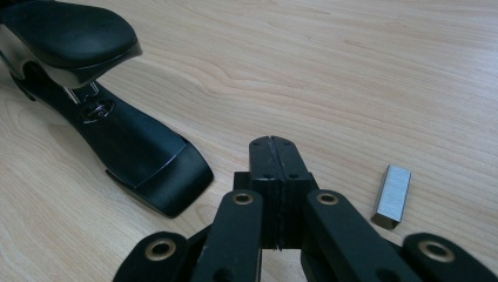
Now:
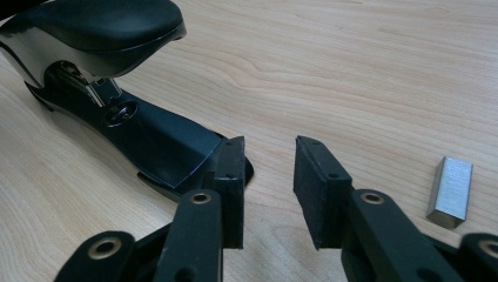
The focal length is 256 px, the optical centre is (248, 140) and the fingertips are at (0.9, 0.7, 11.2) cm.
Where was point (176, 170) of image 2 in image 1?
[140, 171]
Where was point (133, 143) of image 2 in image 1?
[105, 142]
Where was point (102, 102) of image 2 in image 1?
[78, 100]
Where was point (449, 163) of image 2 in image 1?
[392, 171]
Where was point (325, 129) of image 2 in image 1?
[288, 137]
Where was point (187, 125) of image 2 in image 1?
[157, 128]
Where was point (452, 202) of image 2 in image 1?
[391, 206]
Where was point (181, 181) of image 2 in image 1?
[142, 182]
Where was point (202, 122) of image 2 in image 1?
[172, 127]
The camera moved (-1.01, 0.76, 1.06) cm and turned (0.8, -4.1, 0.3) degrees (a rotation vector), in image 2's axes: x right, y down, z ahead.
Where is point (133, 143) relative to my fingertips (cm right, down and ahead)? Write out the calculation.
In image 1: (105, 142)
Lens distortion: small
With the camera's turn undone = (105, 142) rotated by (-0.8, 4.1, -0.3) degrees = (128, 146)
Shift in x = 128 - 133 = -5 px, too small to triangulate
Depth by eye ~ 16.6 cm
Right of the camera = (x - centre x) * depth / focal length = (133 - 248) * 16.6 / 256 = -7.5 cm
Down from the camera = (y - centre y) * depth / focal length = (143 - 140) * 16.6 / 256 = 0.2 cm
Offset = (right, down, depth) - fingertips = (-7.5, 0.2, 16.6) - (0.9, 0.7, 11.2) = (-8.4, -0.5, 5.4) cm
Is that point where the fingertips would close? no
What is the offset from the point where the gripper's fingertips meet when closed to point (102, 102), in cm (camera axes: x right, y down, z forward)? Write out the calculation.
In image 1: (78, 100)
Lens distortion: small
With the camera's turn undone = (78, 100) rotated by (-0.8, 4.1, -0.3) degrees = (103, 106)
Shift in y = 106 - 102 = 4 px, too small to triangulate
Depth by eye ~ 17.3 cm
Right of the camera = (x - centre x) * depth / focal length = (102 - 248) * 17.3 / 256 = -9.9 cm
Down from the camera = (y - centre y) * depth / focal length = (102 - 140) * 17.3 / 256 = -2.6 cm
Offset = (right, down, depth) - fingertips = (-9.9, -2.6, 17.3) - (0.9, 0.7, 11.2) = (-10.8, -3.3, 6.1) cm
Is that point where the fingertips would close? no
